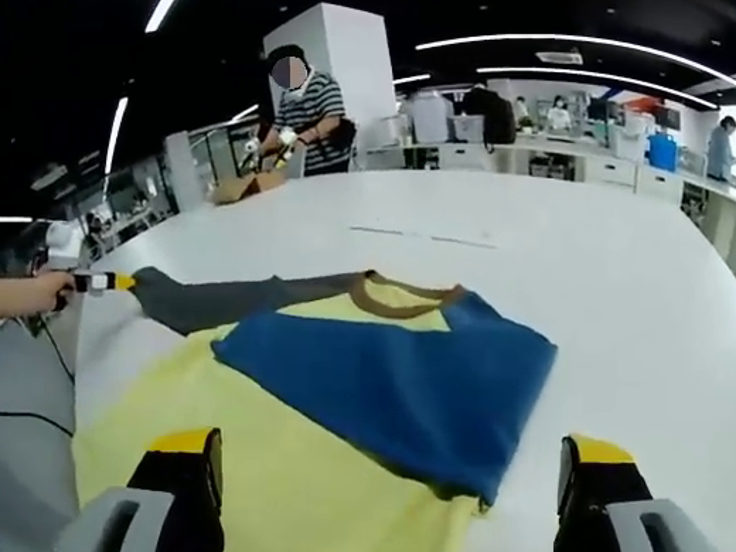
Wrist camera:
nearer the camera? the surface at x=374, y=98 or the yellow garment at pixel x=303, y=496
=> the yellow garment at pixel x=303, y=496
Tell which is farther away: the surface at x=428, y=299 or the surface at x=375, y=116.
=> the surface at x=375, y=116
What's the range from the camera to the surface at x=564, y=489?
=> 65 mm
